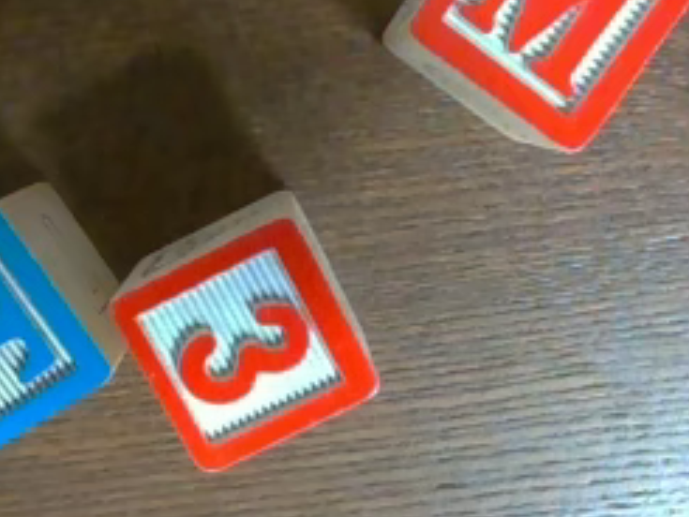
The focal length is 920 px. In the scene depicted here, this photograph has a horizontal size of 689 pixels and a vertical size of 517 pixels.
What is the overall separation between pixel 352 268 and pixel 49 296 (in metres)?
0.055

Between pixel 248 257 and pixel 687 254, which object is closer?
pixel 248 257

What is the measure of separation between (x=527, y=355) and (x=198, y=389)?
0.065 meters

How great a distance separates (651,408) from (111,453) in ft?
0.330

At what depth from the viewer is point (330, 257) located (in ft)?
0.527

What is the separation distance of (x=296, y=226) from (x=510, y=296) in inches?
2.07

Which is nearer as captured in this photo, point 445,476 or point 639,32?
point 639,32

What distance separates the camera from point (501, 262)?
16.4 cm

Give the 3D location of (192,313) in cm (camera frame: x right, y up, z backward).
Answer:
(-2.2, -0.8, -13.0)

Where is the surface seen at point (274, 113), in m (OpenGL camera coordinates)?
(-0.012, 0.024, -0.155)

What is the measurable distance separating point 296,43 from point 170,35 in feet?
0.069

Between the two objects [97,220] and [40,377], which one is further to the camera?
[97,220]

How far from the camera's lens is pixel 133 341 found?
13.0cm

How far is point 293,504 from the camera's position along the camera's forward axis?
0.170 meters

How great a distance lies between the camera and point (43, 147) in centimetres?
15.3

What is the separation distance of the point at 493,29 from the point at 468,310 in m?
0.057

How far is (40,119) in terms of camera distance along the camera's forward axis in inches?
6.00

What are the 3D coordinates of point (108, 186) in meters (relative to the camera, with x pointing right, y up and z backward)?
(-0.040, 0.012, -0.156)

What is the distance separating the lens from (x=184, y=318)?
13.0cm

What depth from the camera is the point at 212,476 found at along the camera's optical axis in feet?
0.549

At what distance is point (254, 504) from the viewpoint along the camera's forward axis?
16.9 centimetres
